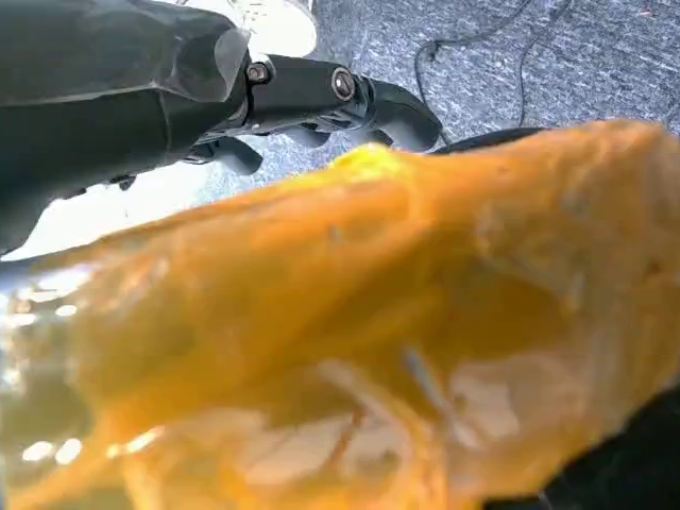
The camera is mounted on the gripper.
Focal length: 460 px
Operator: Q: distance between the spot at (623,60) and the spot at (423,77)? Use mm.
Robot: Straight line: 215 millimeters.
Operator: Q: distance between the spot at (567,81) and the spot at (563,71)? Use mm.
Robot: Straight line: 11 millimeters.
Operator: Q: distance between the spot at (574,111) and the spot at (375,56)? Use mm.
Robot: Straight line: 254 millimeters.
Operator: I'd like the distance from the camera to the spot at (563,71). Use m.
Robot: Depth: 0.482 meters.
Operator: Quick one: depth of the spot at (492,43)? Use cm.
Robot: About 51.2 centimeters.
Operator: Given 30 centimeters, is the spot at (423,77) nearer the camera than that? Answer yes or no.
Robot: no
